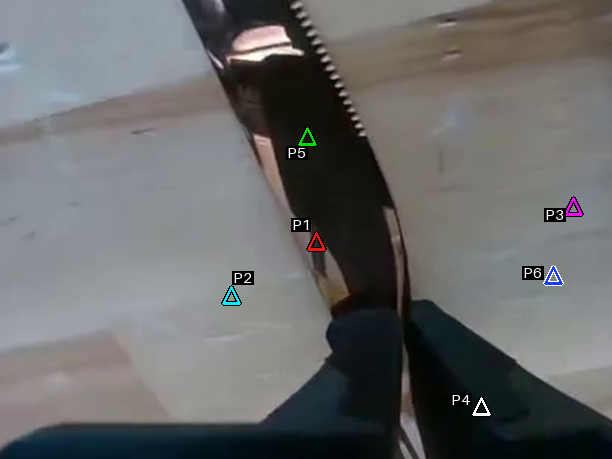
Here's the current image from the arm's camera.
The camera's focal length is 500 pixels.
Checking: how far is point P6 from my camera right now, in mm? The camera is 86 mm from point P6.
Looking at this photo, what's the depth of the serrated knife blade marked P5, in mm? Maybe 81 mm.
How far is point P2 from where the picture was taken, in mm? Maybe 98 mm.
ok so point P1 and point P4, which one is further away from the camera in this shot I think point P1.
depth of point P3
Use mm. I'd say 78 mm.
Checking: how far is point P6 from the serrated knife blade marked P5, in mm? approx 51 mm
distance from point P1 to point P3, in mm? It's about 45 mm.
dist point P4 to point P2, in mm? Best guess: 54 mm.
